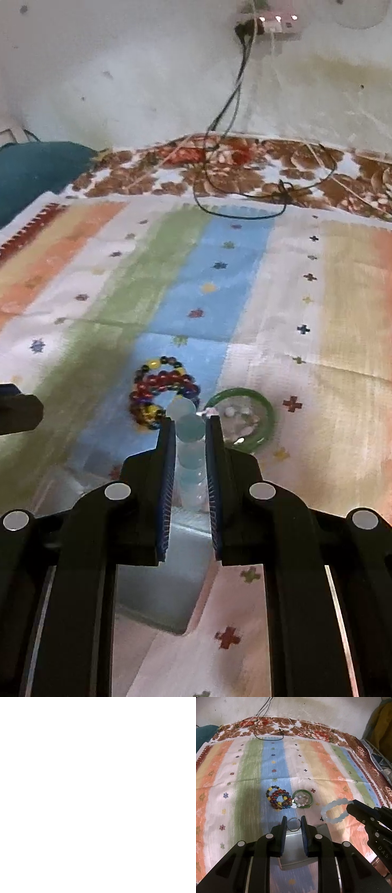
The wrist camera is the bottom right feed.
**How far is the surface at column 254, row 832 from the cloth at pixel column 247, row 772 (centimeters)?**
24

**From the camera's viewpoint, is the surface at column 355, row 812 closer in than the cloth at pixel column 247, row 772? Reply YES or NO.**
YES

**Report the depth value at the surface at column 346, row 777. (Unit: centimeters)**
46

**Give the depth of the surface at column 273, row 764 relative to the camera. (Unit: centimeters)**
39

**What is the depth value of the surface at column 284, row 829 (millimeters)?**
92

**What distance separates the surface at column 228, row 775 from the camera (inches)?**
12

